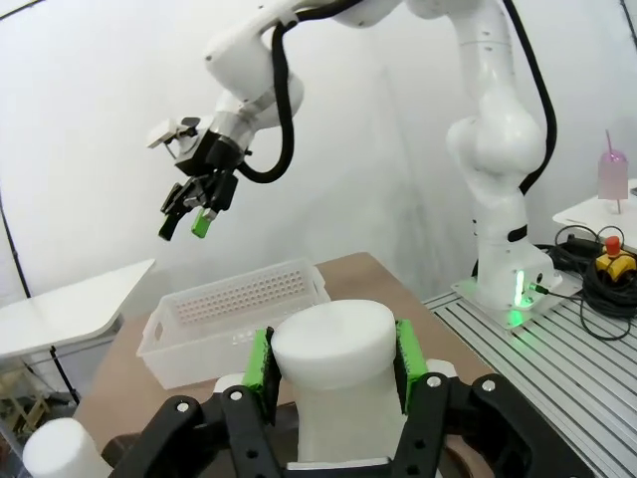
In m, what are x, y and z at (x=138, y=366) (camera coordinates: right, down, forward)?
(-0.308, 0.212, 0.543)

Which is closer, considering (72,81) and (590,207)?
(590,207)

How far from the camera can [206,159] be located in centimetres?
51.9

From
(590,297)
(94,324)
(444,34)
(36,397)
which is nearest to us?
(590,297)

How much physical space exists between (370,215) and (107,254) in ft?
3.68

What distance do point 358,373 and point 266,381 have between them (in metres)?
0.03

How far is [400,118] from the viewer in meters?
1.39

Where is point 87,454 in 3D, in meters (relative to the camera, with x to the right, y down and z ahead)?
(-0.136, 0.125, 0.155)

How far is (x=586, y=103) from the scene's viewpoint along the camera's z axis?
1380mm

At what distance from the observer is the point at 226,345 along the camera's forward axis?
46.6cm

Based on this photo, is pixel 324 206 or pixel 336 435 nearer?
pixel 336 435

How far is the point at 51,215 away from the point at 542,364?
1.75 meters

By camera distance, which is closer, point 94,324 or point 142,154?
point 94,324

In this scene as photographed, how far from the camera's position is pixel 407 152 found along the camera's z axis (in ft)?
4.70

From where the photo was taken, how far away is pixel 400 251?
154.8 cm

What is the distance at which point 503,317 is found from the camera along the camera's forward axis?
665 millimetres

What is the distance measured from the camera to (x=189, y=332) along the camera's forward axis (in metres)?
0.62

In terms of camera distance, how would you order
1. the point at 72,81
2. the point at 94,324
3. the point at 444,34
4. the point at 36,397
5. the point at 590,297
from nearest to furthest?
1. the point at 590,297
2. the point at 94,324
3. the point at 72,81
4. the point at 444,34
5. the point at 36,397

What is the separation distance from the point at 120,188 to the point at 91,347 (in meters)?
0.81

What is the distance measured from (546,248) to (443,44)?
0.97 meters

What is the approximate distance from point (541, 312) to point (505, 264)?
5.32 inches

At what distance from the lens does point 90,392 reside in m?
0.48

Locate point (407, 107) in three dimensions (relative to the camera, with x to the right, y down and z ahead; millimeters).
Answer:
(367, -560, 1378)
